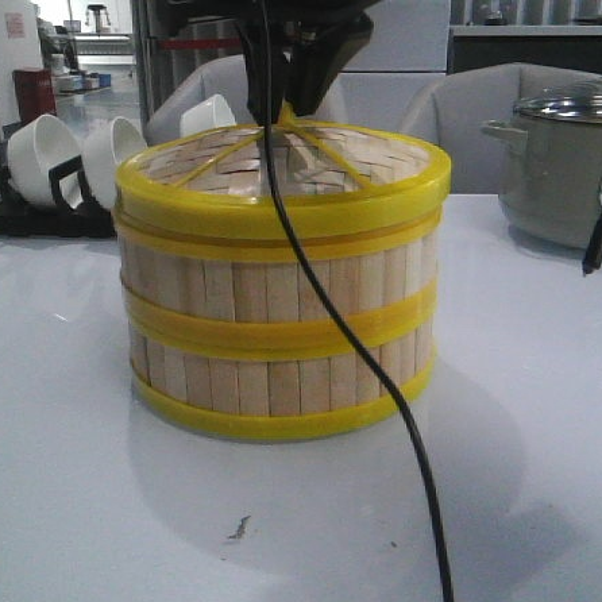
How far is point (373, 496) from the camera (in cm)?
36.2
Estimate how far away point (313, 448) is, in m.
0.40
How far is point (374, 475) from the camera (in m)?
0.38
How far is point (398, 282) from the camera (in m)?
0.40
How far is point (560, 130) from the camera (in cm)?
66.3
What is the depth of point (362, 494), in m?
0.36
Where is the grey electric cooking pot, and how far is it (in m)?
(570, 149), 0.659 m
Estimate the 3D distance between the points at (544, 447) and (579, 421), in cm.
4.1
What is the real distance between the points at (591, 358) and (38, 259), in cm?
56.8
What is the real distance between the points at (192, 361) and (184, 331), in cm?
2.0
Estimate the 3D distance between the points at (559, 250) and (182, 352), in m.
0.47
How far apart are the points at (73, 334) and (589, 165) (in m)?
0.50
